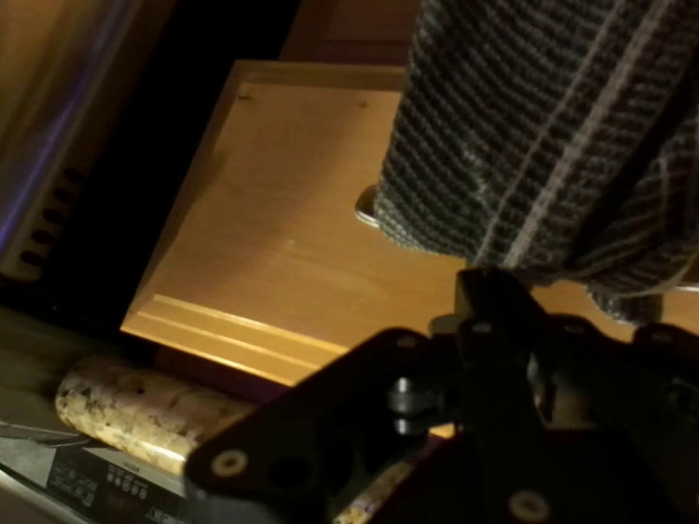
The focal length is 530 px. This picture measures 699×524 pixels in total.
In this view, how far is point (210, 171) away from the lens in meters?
0.252

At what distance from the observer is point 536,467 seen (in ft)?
0.244

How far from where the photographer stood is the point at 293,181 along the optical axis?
22.9 cm

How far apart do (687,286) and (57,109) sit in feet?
0.891

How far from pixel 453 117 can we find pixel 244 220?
4.41 inches

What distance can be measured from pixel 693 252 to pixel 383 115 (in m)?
0.131

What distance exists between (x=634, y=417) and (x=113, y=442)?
0.741 feet

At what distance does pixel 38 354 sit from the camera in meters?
0.258

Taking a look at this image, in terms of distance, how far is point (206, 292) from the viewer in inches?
9.03

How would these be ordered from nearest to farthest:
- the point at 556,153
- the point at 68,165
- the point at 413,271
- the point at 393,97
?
the point at 556,153
the point at 413,271
the point at 393,97
the point at 68,165

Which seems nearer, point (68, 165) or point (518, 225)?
point (518, 225)

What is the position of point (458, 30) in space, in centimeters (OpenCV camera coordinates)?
(3.2, -6.8, 15.4)

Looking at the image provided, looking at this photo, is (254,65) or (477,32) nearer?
(477,32)

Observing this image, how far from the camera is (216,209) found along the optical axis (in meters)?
0.242

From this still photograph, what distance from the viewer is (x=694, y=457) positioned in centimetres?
7.5

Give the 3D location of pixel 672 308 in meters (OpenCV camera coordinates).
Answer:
(0.100, 0.014, 0.157)

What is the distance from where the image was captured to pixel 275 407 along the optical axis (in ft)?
0.330

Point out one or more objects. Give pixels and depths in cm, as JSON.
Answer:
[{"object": "grey striped towel", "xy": [555, 131], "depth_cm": 13.8}]
